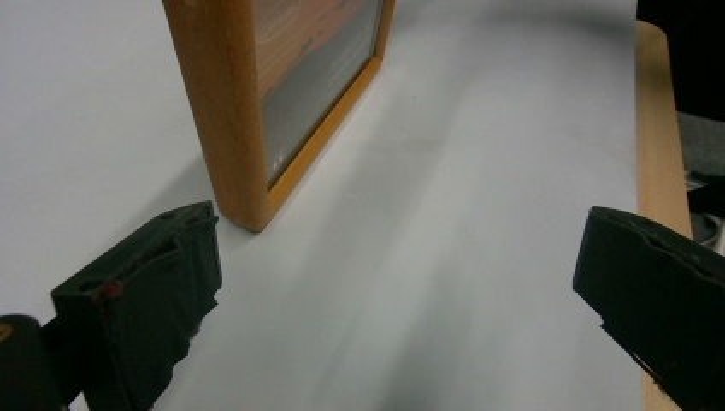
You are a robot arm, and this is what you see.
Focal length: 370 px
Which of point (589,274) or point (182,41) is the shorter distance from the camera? point (589,274)
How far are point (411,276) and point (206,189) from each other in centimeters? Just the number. 11.5
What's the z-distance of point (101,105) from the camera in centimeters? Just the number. 23.1
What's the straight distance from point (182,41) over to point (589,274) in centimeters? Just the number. 12.8
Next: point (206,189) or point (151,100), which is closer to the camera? point (206,189)
